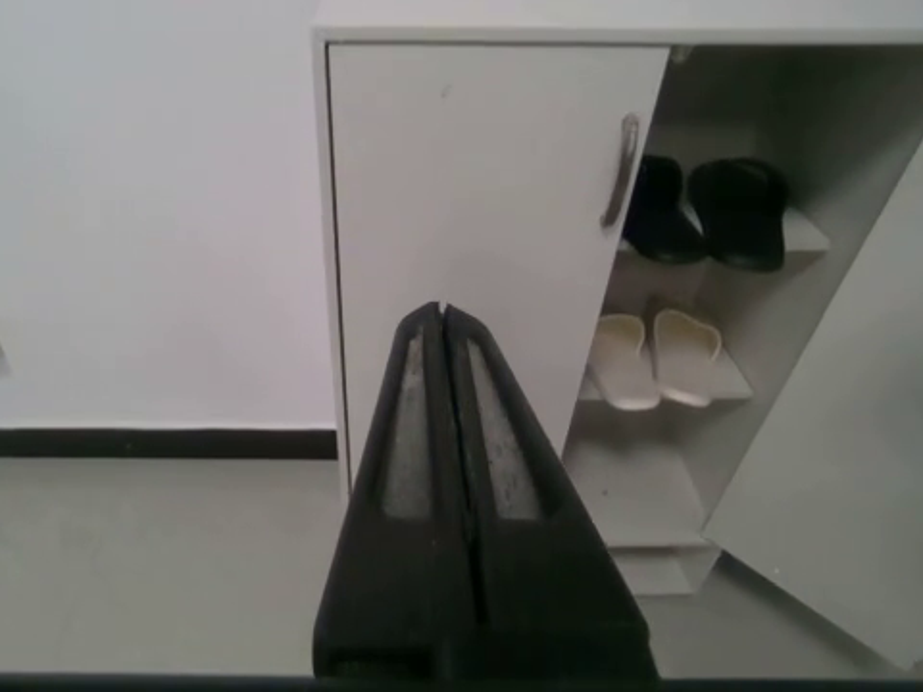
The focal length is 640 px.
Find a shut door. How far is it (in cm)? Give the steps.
Pixel: (479, 212)
Opposite edges: (333, 267), (612, 267)
Span in pixels = 612 - 333 = 279 px
Actual span: about 26.0 cm
Distance from the camera = focal length * actual span / span in pixels = 640 * 26.0 / 279 = 59.6 cm
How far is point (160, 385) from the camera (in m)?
1.072
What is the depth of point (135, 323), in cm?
99.3
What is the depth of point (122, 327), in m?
0.995
